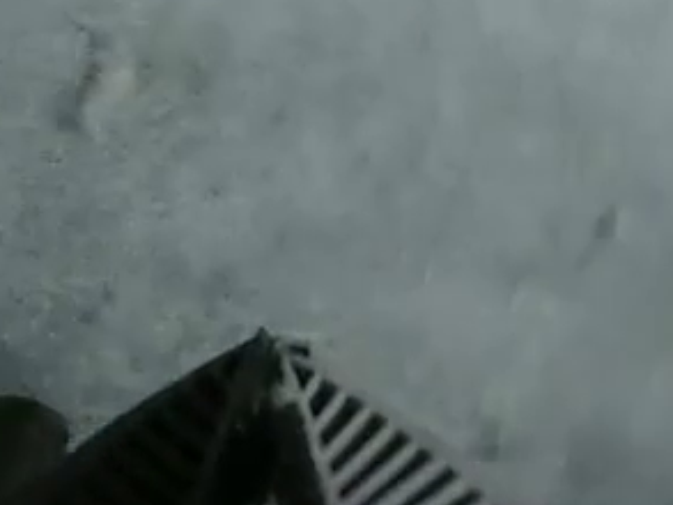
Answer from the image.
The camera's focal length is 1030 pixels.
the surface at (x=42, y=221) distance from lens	24.5 centimeters
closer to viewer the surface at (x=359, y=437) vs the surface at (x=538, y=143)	the surface at (x=359, y=437)
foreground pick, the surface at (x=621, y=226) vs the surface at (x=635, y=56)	the surface at (x=621, y=226)
